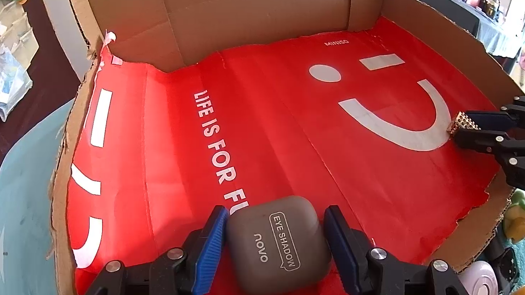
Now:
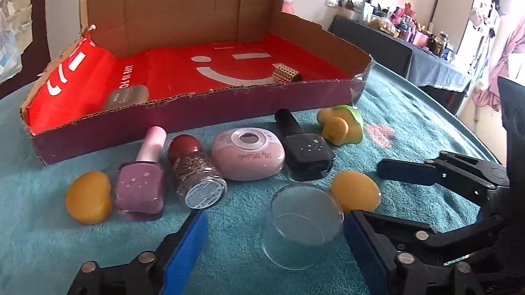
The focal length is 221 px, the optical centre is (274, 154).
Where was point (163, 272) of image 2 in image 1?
on the gripper
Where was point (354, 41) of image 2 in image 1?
hidden
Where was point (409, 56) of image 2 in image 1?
[476, 25]
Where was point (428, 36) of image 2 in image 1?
out of view
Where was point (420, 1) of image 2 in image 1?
out of view
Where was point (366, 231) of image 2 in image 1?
on the gripper
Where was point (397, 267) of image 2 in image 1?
on the gripper
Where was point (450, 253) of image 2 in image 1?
on the gripper
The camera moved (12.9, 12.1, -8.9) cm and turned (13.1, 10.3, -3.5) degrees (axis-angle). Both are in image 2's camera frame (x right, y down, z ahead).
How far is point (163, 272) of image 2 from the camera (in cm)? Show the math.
Match in image 1: it moves with the camera, so can't triangulate
Depth ~ 6.4 cm
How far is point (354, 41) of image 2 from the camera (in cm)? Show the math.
Match in image 1: hidden, so can't triangulate
Depth ~ 115.1 cm
